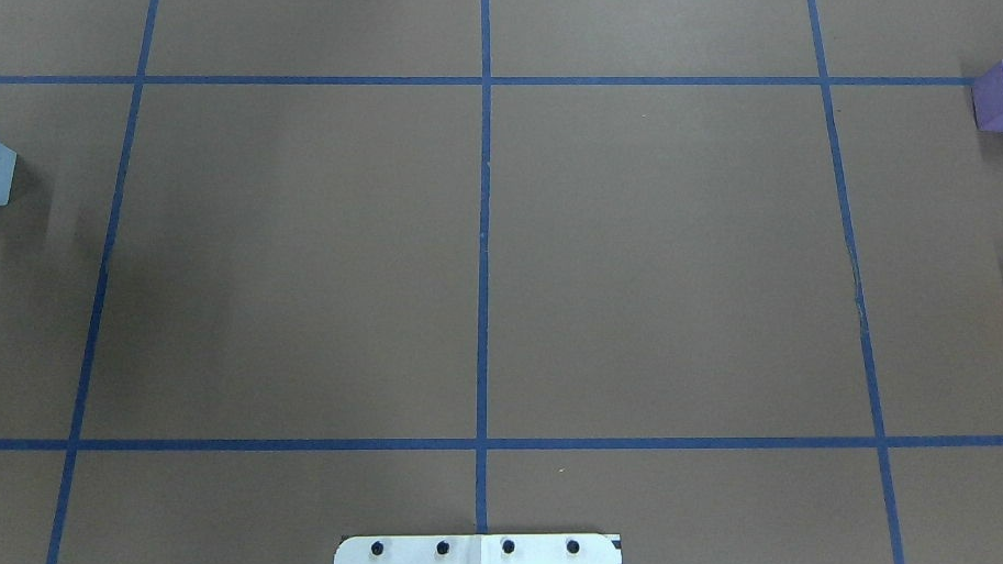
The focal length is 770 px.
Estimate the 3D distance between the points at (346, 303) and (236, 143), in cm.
22.6
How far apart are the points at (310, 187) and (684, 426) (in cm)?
46.9
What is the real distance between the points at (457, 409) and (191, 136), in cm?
42.5
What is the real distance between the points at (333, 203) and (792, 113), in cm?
53.5
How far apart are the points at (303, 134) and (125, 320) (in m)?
0.267
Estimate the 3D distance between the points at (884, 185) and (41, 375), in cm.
91.5
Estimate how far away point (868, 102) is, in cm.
89.5
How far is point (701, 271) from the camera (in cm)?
82.2
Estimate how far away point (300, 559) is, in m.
0.718
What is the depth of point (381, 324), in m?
0.799
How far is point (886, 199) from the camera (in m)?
0.856
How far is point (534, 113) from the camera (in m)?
0.891
